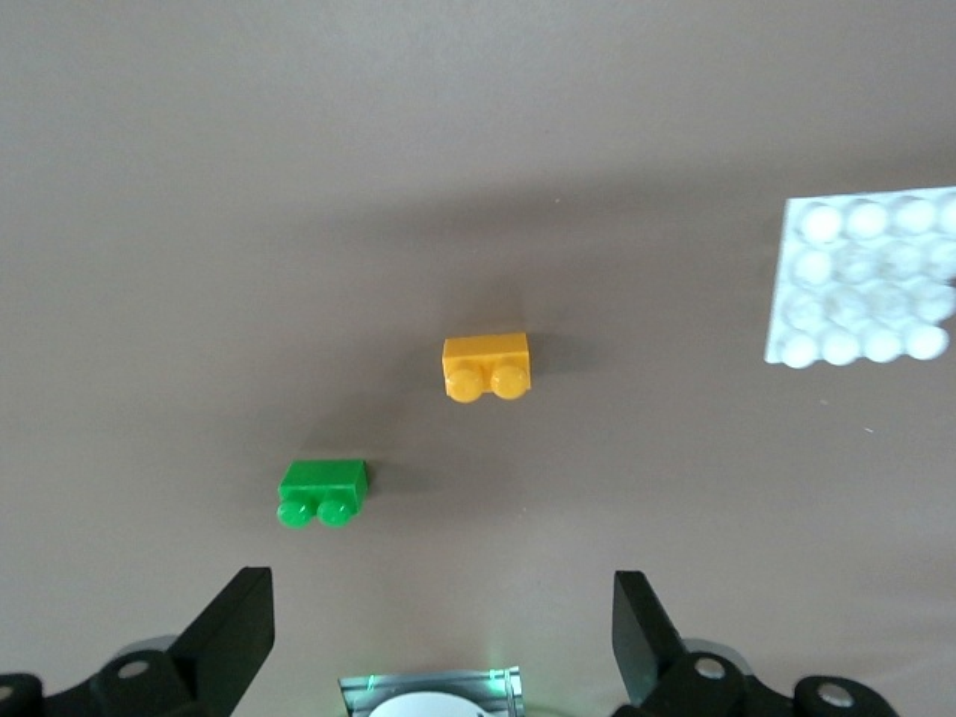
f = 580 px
If the green brick located at column 324, row 493 gets towed away from the middle of the image, which side goes first, right or left? Answer: Left.
Going sideways from the left border of the picture to the yellow block located at column 487, row 368, would the path cross the green brick located at column 324, row 493's horizontal position? Answer: Yes.
If the gripper ignored the item closer to the image's top edge, which of the yellow block located at column 487, row 368 or the green brick located at column 324, row 493 would it pick? Answer: The green brick.
